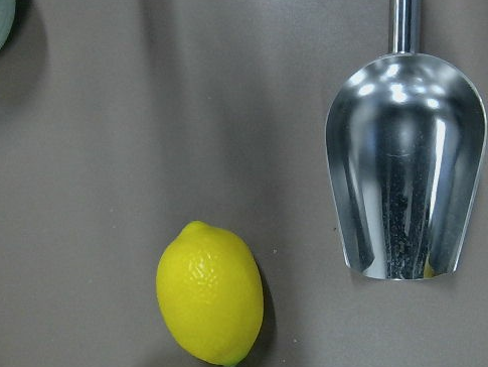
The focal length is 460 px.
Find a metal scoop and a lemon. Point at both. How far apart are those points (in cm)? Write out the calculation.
Metal scoop: pixel (405, 169), depth ~ 28.9 cm
Lemon: pixel (208, 292), depth ~ 27.3 cm
Difference in the image plane ~ 14.0 cm
Depth difference = 28.9 - 27.3 = 1.6 cm
Distance = sqrt(difference in the image plane**2 + depth difference**2) = sqrt(14.0**2 + 1.6**2) = 14.1 cm
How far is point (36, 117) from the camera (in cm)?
35.4
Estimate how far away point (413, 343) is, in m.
0.32
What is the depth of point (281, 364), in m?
0.33
